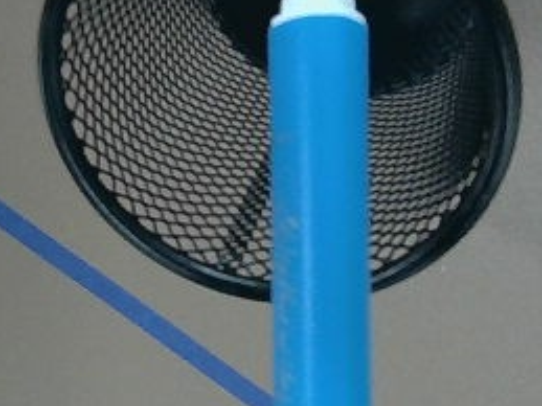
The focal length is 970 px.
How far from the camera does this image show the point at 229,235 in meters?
0.21

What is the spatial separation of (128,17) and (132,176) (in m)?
0.04

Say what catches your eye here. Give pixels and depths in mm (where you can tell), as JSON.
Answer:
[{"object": "blue pen", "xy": [323, 333], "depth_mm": 138}, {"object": "mesh cup", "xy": [137, 149]}]

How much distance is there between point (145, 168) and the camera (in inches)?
8.43

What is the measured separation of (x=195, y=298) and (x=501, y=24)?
0.629 ft

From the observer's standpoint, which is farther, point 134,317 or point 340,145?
point 134,317

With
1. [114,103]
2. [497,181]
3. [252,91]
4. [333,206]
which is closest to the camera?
[333,206]

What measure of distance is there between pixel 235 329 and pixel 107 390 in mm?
62

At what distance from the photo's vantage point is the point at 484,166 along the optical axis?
17.6 cm

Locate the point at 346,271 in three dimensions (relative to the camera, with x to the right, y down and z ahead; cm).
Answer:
(1.1, 1.0, 13.8)

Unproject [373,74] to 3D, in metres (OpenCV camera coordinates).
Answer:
(0.029, -0.036, 0.274)

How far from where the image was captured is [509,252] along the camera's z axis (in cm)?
29.6

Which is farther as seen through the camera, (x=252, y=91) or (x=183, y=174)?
(x=252, y=91)

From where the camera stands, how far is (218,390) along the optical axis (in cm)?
35.0

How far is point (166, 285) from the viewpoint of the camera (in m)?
0.33

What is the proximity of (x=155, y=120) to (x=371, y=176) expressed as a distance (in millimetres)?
53

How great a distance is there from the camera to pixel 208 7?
0.886 feet

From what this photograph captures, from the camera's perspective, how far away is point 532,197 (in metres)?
0.28
